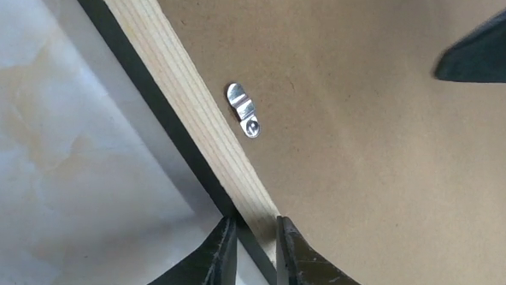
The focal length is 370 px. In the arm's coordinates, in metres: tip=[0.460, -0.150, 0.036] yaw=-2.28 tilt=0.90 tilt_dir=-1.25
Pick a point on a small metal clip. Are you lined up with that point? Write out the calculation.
Small metal clip: at (238, 97)
Going straight down, the gripper lands at: (251, 221)
Gap right in the picture ~ -0.002 m
Gap up in the picture ~ 0.050 m
Picture right, in the arm's axes = (cos(yaw), sin(yaw)) = (cos(-2.28), sin(-2.28)) = (-0.651, -0.759)
Picture up, in the arm's axes = (-sin(yaw), cos(yaw)) = (0.759, -0.651)
Move = gap right * picture right + gap up * picture up = -0.002 * (-0.651, -0.759) + 0.050 * (0.759, -0.651) = (0.039, -0.031) m
New position = tip + move = (0.460, -0.150) + (0.039, -0.031) = (0.499, -0.181) m
Distance to move = sqrt(0.039**2 + (-0.031)**2) = 0.050 m
Lined up (within 0.02 m)? 0.050 >= 0.02, so no
